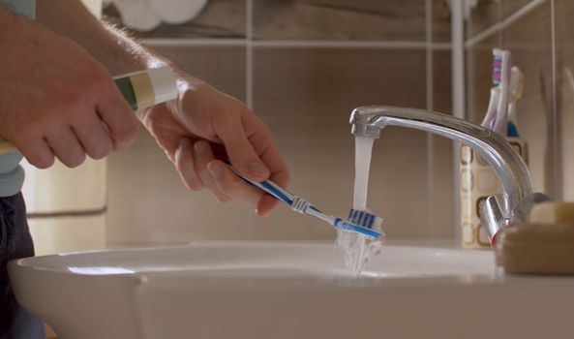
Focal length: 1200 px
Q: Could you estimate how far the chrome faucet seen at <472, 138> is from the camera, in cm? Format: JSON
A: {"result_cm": 93.6}
